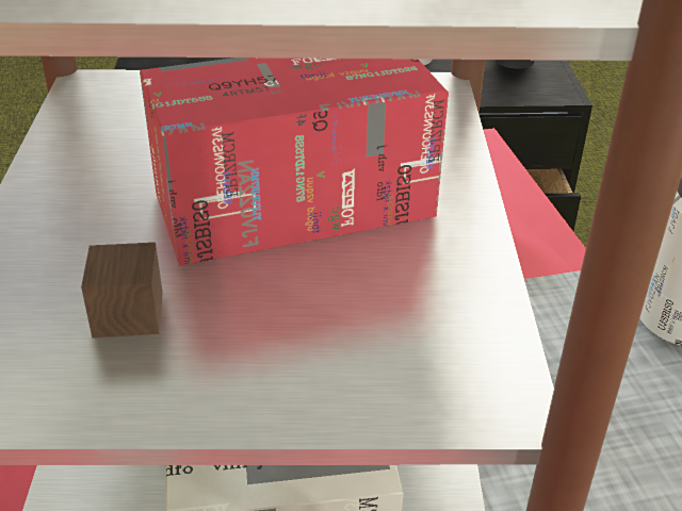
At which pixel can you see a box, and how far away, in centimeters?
[291, 149], 39.4 centimeters

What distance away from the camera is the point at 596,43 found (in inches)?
9.13

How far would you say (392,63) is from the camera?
16.70 inches

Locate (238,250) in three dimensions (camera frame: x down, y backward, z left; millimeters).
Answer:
(-2, -417, 48)

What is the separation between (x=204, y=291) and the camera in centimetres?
39.9

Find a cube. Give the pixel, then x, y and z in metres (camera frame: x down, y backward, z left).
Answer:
[123,290], at (0.014, -0.360, 0.088)

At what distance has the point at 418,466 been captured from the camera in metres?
0.529

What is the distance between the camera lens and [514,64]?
1.694 meters

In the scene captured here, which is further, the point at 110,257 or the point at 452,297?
the point at 452,297

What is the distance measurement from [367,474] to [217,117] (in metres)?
0.221

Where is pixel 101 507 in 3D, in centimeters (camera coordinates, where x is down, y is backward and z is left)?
(14.2, -50.3, 13.5)

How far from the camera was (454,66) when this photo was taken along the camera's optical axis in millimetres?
566

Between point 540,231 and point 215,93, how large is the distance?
0.405 m

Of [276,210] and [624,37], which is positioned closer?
[624,37]

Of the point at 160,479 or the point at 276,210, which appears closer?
the point at 276,210

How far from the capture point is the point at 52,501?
1.658 feet

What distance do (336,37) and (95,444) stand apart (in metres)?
0.183

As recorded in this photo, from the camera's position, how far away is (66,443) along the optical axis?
0.329 meters

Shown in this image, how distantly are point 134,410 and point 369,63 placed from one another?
0.638ft
